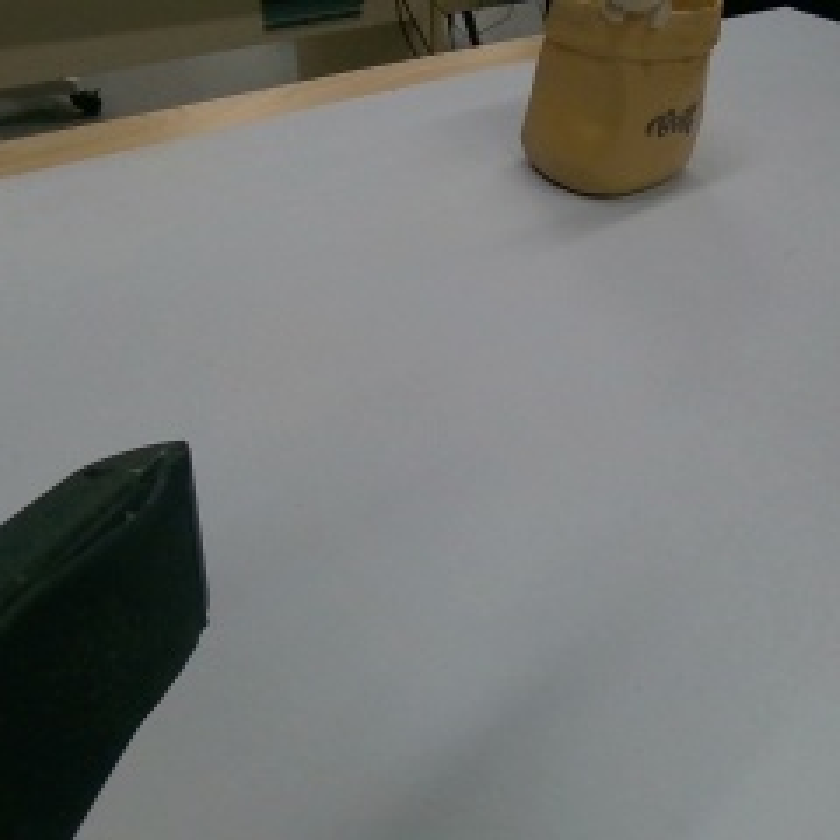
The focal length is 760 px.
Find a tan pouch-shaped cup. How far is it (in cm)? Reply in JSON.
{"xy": [610, 127], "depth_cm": 32.4}
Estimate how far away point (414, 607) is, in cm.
18.1
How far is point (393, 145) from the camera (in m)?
0.382
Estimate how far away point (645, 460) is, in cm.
22.3
